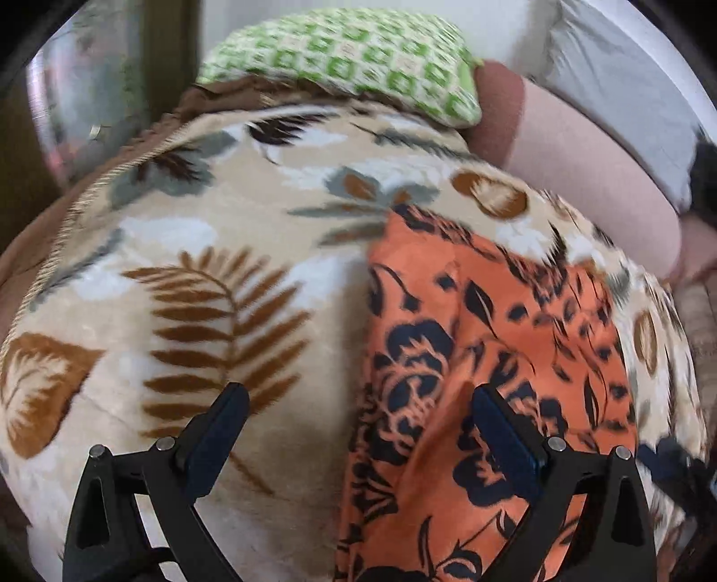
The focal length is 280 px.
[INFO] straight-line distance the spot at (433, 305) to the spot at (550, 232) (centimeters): 32.7
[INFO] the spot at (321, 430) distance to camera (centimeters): 13.3
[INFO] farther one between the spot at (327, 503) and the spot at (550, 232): spot at (550, 232)
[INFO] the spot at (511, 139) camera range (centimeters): 38.9
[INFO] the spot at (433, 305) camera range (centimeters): 13.9
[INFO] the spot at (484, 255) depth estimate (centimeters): 17.1
